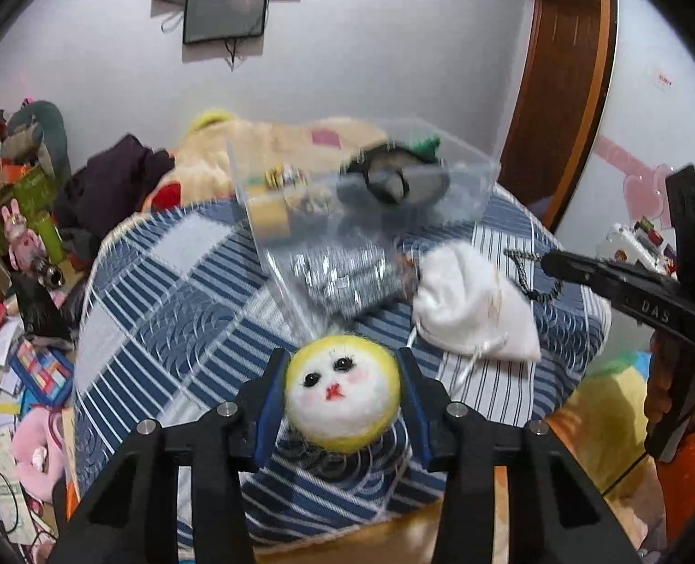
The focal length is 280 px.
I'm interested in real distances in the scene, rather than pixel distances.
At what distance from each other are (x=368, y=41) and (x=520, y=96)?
1.323 metres

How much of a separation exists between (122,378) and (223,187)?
0.512m

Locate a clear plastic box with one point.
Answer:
(357, 194)

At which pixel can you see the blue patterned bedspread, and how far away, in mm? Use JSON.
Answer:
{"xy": [168, 309], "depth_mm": 199}

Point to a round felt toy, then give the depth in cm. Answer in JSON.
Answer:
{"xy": [341, 392], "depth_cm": 9.1}

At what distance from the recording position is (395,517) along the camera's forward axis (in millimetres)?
113

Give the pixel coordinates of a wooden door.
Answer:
[565,88]

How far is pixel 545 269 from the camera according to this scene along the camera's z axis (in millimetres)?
176

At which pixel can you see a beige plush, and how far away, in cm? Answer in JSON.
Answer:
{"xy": [279, 143], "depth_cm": 67.6}

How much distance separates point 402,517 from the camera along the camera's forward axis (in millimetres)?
113

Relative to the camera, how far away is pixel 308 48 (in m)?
1.093

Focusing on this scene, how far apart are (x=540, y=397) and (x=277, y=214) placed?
23.5cm

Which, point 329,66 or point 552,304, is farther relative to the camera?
point 329,66

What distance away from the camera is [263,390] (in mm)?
85

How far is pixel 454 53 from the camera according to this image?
1.313 metres

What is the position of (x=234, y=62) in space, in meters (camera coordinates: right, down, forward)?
(-0.559, -1.096, 1.012)

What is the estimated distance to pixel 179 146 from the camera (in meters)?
0.663

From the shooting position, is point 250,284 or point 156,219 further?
point 156,219

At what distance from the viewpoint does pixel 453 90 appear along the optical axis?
1523mm

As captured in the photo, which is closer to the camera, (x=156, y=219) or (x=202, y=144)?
(x=156, y=219)

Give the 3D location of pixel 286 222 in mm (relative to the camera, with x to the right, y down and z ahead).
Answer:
(-45, -44, 202)

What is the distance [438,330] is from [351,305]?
0.204 feet

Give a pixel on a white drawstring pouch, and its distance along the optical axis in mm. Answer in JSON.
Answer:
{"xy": [472, 300], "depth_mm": 182}
